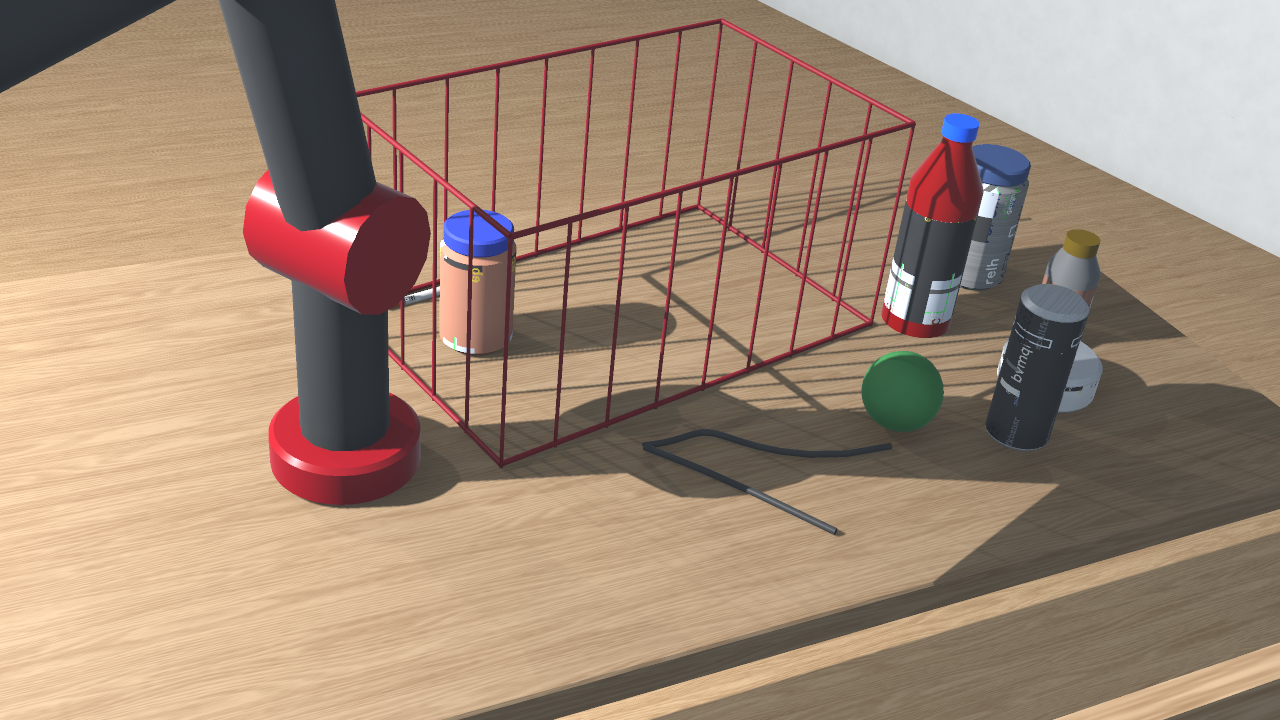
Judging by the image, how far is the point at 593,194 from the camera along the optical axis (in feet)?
11.04

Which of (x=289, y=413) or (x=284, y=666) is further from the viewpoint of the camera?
(x=289, y=413)

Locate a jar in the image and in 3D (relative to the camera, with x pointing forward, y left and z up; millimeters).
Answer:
(483, 283), at (1167, 129, 63)

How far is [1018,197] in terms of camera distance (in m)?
1.32

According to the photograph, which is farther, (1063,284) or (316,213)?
(1063,284)

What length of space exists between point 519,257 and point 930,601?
0.53 meters

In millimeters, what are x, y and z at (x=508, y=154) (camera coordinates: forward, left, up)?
(3499, 324, 507)

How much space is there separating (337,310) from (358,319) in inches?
0.66

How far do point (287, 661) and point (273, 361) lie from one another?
340mm

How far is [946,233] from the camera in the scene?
123.8cm

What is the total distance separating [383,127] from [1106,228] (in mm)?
1802

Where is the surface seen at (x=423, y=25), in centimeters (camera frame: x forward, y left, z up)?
(413.8, 63.2, 97.6)

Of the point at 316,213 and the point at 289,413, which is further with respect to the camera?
the point at 289,413

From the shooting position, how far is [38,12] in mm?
677

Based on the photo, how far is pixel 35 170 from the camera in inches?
126.90

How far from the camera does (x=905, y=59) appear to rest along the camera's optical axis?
4145 mm

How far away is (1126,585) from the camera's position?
2.38 meters

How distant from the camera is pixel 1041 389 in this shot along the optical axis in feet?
3.70
